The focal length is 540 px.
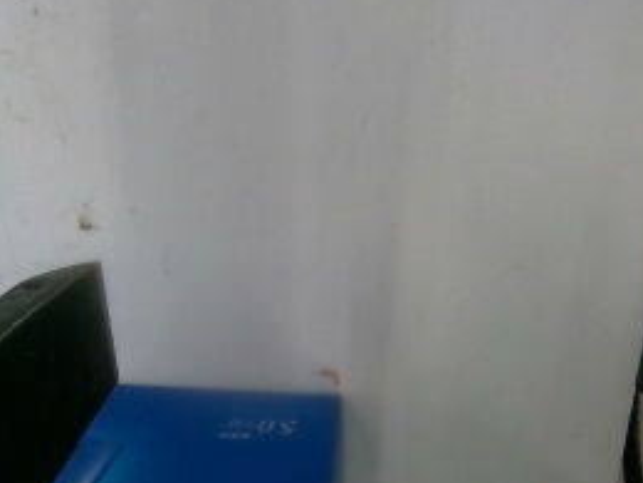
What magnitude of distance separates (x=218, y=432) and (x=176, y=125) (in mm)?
136

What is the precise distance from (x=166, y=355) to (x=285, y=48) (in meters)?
0.156

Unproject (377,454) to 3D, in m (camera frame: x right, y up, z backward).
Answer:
(0.029, -0.110, -0.273)

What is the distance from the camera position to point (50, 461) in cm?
7.7

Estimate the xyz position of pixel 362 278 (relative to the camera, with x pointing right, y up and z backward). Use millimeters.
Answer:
(19, -17, -244)

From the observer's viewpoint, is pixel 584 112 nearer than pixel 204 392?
Yes

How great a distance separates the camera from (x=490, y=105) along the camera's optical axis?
8.53 inches

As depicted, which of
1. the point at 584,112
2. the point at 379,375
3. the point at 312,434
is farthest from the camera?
the point at 379,375

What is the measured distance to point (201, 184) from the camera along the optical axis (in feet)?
0.781

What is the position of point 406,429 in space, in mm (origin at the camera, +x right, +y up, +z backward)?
(43, -95, -267)

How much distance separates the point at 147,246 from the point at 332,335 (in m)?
0.096

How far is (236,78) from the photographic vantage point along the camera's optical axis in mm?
223

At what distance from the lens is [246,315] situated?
0.255 m

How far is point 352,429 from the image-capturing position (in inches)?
10.63

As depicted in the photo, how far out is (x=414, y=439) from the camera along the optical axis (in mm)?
268

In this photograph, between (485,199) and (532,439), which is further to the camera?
(532,439)

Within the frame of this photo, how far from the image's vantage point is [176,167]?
9.31 inches

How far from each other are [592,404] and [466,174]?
0.426 feet

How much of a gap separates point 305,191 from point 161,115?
69mm

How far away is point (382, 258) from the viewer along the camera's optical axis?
241mm

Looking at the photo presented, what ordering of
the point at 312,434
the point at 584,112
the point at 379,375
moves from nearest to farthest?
the point at 584,112, the point at 312,434, the point at 379,375

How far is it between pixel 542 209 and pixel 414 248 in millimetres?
56
